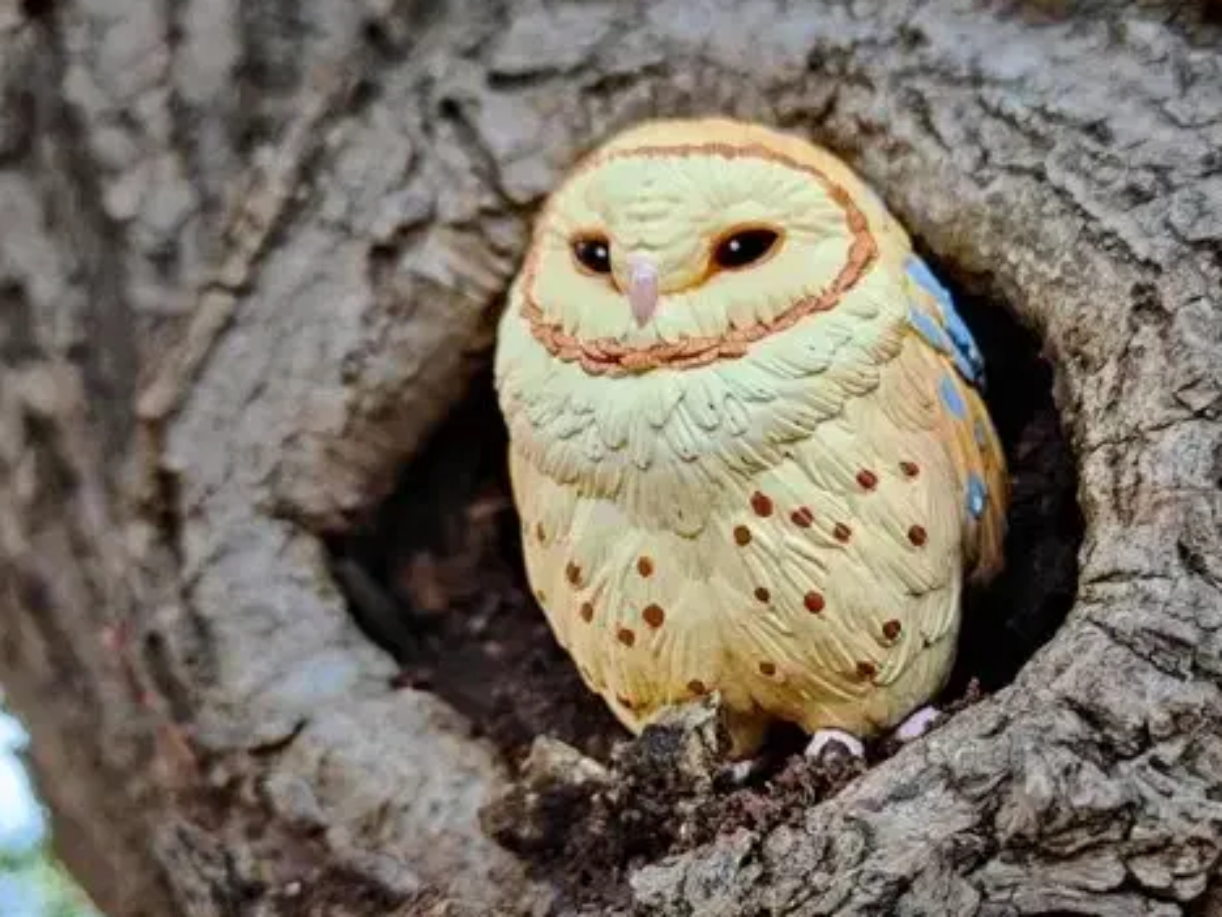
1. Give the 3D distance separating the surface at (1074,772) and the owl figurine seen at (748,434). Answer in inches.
1.8in.
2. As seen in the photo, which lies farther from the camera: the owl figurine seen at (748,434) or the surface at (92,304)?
The surface at (92,304).
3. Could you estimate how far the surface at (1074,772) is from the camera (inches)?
8.6in.
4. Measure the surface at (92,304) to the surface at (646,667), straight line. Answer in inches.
3.5in.
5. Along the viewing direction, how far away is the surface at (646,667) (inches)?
9.7in.
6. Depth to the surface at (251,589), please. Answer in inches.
10.8in.
